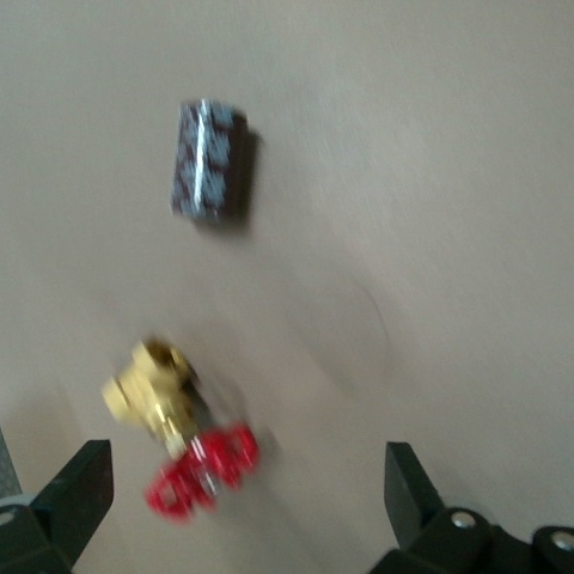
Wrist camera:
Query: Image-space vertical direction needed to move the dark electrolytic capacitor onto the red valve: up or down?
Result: down
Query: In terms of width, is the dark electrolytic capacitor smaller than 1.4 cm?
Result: no
